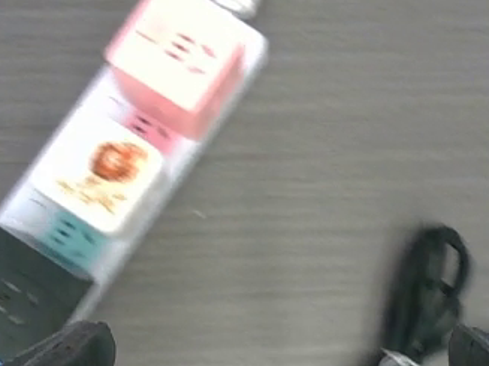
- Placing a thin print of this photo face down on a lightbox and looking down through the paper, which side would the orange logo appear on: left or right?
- Right.
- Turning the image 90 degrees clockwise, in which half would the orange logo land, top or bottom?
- Top.
